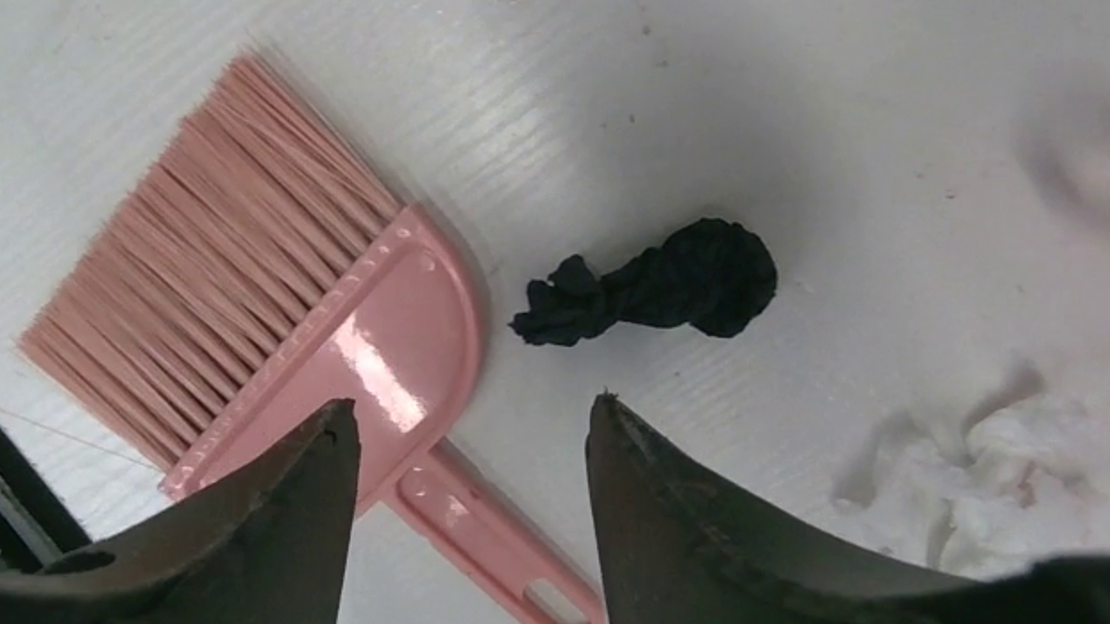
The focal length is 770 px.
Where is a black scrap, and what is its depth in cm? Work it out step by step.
Pixel: (701, 281)
Edge pixels: (527, 288), (776, 274)
Apparent size = sqrt((776 - 527)**2 + (288 - 274)**2) = 249 px
Physical size ~ 6.4 cm
Distance from the camera = focal length * physical size / apparent size = 770 * 6.4 / 249 = 19.8 cm
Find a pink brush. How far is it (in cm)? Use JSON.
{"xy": [263, 295], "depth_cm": 22.8}
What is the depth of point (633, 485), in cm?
10.2
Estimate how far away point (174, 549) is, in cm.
7.6
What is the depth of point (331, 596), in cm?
12.0
